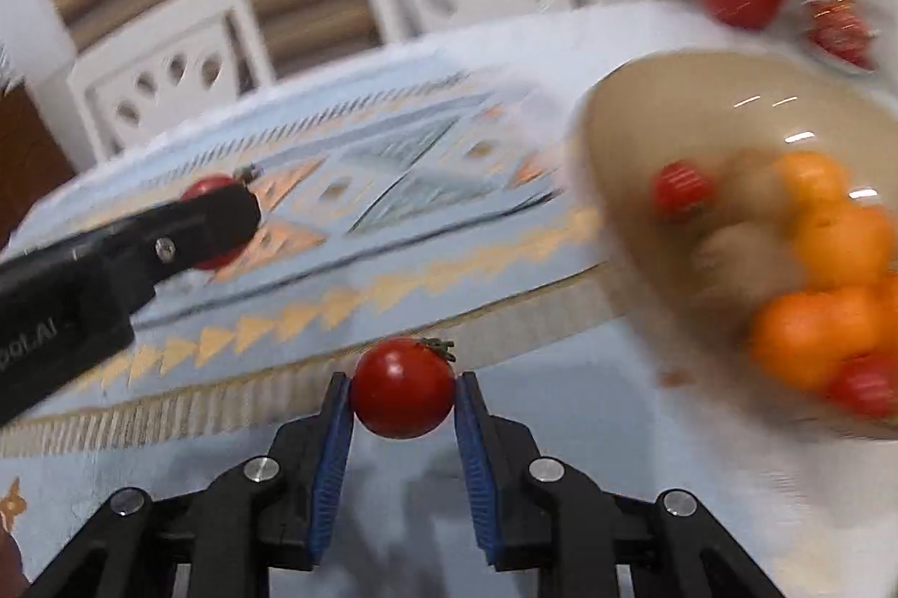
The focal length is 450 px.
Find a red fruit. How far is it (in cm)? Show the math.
Location: (402, 384)
Endpoints: (351, 387), (454, 387)
Span in the image = 454 - 351 = 103 px
Physical span ≈ 2.7 cm
Depth = focal length · physical span / span in the image = 450 · 2.7 / 103 = 11.8 cm
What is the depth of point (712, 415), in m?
0.136
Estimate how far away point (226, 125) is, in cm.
47.1
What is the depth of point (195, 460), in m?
0.186
